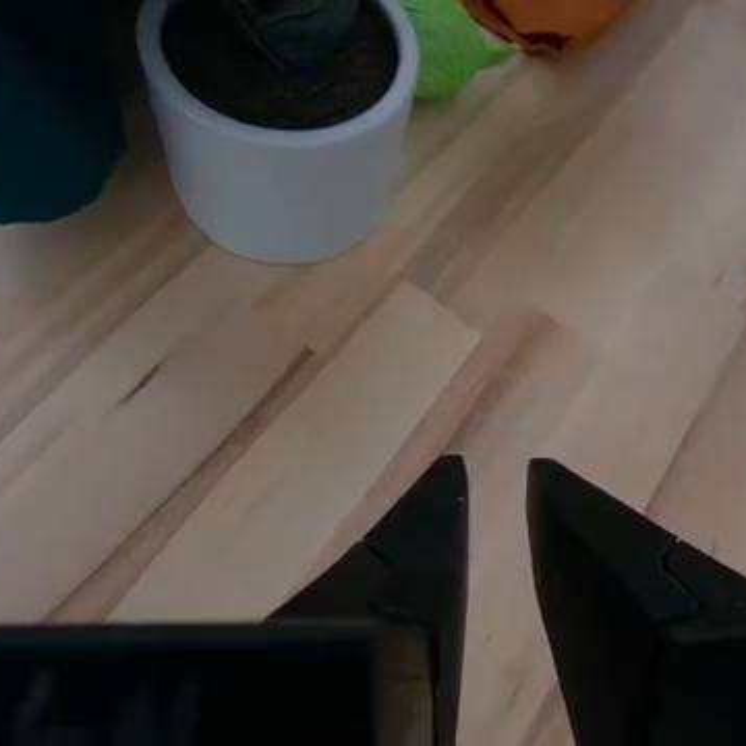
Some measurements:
What direction, left or right, puts the gripper in line with the white pot at pixel (282, 193)?
Answer:
left
How far to the left or right of where the gripper is pointing is the orange cloth at pixel (560, 30) in inches?
Answer:
right by 2.1
Measure the gap from the fingertips to the light green ball at pixel (458, 52). Report lengths in inches. Just the number.
Answer:
10.5
How far forward until the jaws are level with the white pot at pixel (282, 193) in inches? Just the number.
Answer:
5.7
Quick check: fingertips to the orange cloth at pixel (560, 30), along the approach axis, how far in inches? Just the number.
Answer:
11.6
